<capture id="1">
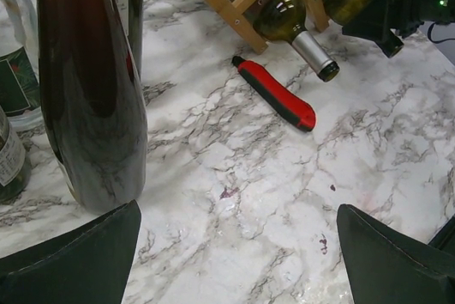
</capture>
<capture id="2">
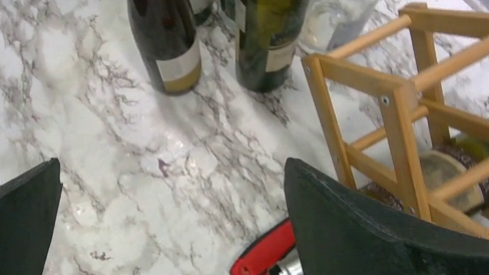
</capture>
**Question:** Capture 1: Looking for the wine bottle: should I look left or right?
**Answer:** left

